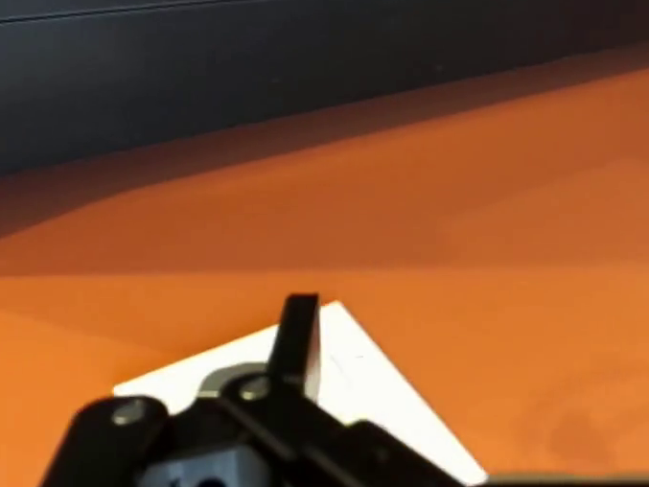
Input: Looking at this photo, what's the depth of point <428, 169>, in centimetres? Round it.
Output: 48 centimetres
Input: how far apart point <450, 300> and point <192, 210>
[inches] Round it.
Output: 6 inches
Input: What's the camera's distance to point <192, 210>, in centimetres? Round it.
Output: 42 centimetres
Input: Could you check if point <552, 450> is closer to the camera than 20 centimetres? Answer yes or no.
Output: no
